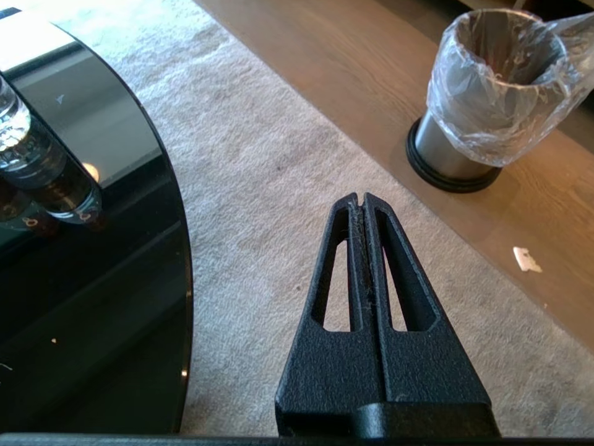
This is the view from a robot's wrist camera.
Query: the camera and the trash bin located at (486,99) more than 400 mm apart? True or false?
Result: True
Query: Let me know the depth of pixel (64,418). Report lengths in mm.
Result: 289
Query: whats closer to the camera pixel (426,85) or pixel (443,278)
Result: pixel (443,278)
